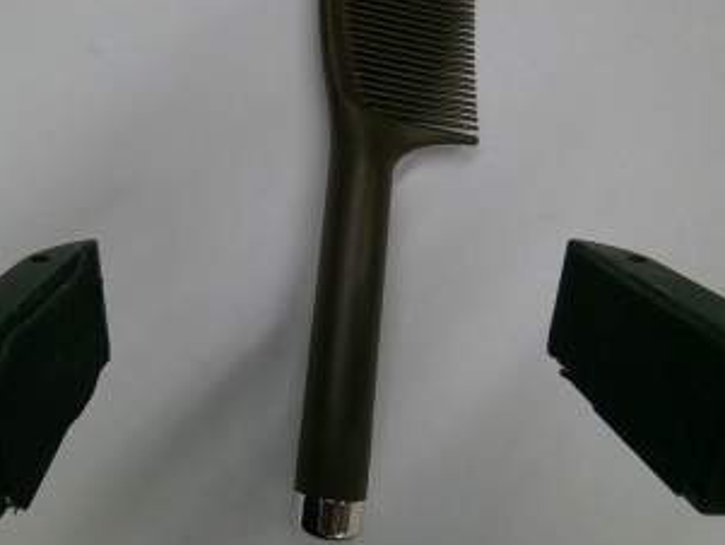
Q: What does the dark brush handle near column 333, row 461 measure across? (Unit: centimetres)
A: 1.8 centimetres
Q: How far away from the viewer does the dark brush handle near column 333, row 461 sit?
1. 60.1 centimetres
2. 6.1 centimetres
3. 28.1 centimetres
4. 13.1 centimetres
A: 4.
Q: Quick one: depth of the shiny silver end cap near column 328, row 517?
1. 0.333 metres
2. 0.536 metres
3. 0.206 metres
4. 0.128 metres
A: 4.
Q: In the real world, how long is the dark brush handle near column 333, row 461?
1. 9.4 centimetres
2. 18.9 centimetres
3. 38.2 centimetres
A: 1.
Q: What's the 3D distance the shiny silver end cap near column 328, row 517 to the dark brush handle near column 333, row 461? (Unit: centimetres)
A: 1.3 centimetres
